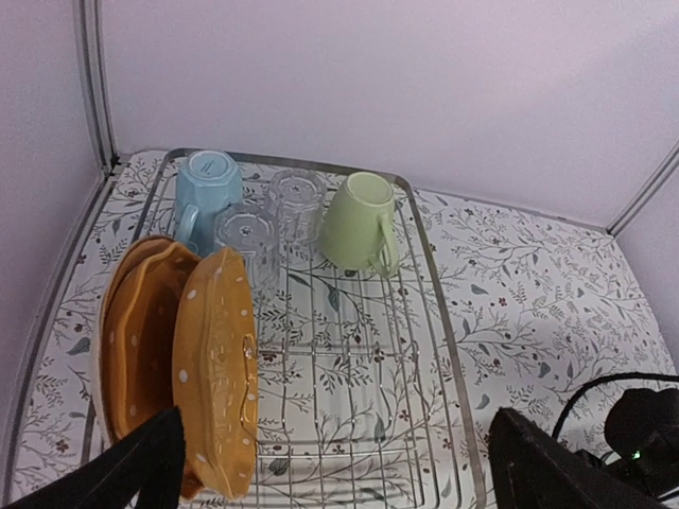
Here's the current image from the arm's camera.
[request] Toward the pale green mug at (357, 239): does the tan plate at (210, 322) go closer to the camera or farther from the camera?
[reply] Farther.
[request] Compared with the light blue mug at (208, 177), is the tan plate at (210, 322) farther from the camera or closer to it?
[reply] Closer.
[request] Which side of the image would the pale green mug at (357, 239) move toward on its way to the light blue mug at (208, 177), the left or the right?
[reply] Left.
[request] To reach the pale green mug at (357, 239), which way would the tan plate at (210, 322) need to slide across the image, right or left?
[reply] Right.
